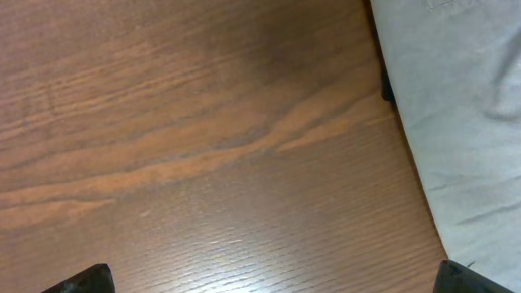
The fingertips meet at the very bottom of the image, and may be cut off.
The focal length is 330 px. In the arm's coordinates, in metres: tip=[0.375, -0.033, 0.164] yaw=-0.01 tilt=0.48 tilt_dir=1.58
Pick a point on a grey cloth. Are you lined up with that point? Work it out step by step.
Grey cloth: at (490, 54)
Spot straight below the gripper: (274, 223)
Offset right in the image ≈ 0.151 m
Offset up in the image ≈ 0.124 m
Image right, in the arm's axes = (cos(yaw), sin(yaw)) = (cos(-0.01), sin(-0.01)) = (1.000, -0.010)
Image up, in the arm's axes = (-sin(yaw), cos(yaw)) = (0.010, 1.000)
Move = offset right × image right + offset up × image up = 0.151 × (1.000, -0.010) + 0.124 × (0.010, 1.000) = (0.152, 0.122) m
New position = tip + move = (0.375, -0.033) + (0.152, 0.122) = (0.527, 0.089) m
Distance to move = √(0.152² + 0.122²) = 0.195 m
Lined up (within 0.02 m)? 0.195 ≥ 0.02, so no
